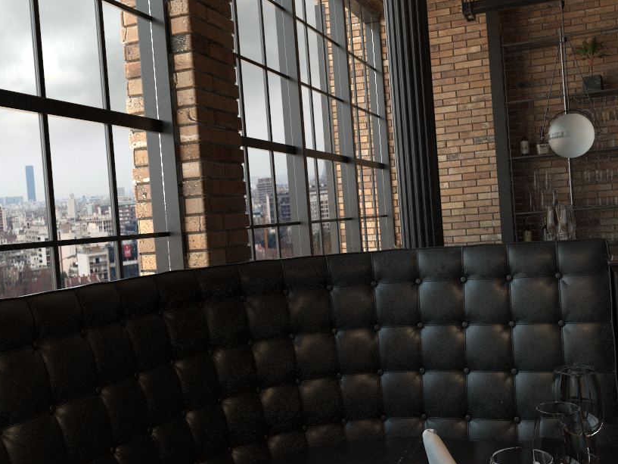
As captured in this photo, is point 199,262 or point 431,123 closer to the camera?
point 431,123

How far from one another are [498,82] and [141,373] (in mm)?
5588

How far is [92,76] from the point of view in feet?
9.65

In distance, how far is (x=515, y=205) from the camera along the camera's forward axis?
716cm

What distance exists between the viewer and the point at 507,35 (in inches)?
280

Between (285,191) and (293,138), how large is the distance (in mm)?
441

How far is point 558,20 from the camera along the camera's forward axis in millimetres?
6907

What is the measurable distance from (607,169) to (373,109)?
2421mm

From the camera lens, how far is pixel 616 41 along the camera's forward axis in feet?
22.0

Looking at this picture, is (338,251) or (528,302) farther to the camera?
(338,251)

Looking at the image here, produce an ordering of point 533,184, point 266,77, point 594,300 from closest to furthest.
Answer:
point 594,300 < point 266,77 < point 533,184

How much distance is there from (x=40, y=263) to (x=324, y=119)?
3.43m

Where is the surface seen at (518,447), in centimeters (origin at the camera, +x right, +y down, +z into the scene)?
(33, 34, 106)

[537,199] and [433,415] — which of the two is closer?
[433,415]

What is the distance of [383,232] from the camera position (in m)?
7.11

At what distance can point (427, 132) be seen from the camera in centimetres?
308

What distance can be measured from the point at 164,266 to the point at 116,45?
1.07 metres

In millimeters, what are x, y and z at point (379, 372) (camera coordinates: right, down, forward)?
(277, 550, 2632)

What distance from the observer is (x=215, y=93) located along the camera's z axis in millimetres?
3551

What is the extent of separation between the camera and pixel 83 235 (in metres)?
2.83

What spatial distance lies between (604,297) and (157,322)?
1577 millimetres

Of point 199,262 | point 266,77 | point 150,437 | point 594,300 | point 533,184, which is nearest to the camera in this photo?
point 150,437

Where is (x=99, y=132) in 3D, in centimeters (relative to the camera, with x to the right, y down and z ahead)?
(-91, -44, 296)
